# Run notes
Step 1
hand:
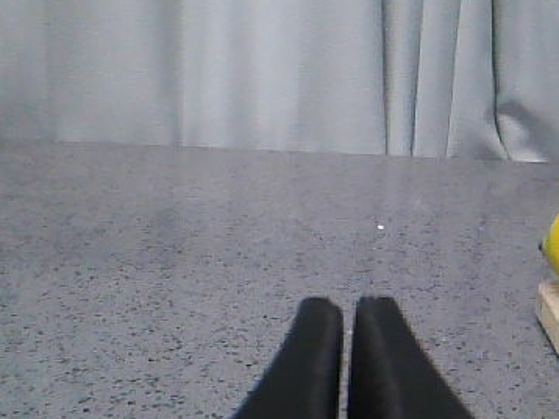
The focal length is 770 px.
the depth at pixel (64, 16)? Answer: It's roughly 69.2 centimetres from the lens.
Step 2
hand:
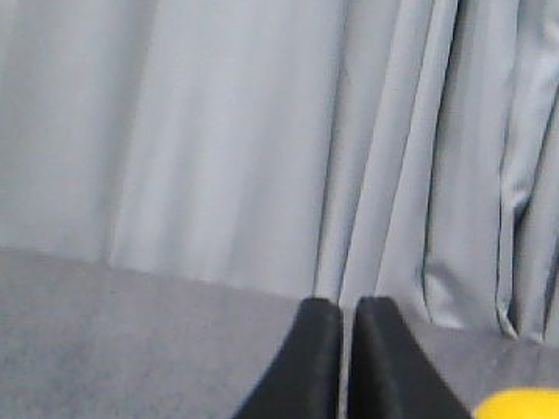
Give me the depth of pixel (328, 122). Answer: Roughly 73.0 centimetres.
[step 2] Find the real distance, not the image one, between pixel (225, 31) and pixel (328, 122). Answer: Approximately 13.0 centimetres.
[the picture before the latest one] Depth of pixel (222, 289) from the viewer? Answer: Approximately 44.0 centimetres.
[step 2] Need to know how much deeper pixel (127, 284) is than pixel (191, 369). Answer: Pixel (127, 284) is farther by 15.5 centimetres.
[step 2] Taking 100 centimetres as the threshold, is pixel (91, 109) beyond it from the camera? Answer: No
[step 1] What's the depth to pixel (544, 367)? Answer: Maybe 36.2 centimetres.
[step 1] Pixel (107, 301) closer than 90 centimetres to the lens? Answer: Yes
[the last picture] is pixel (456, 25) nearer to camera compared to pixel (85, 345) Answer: No
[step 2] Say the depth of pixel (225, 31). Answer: About 72.5 centimetres from the camera.
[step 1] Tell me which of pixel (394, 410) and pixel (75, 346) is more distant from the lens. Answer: Pixel (75, 346) lies farther out.
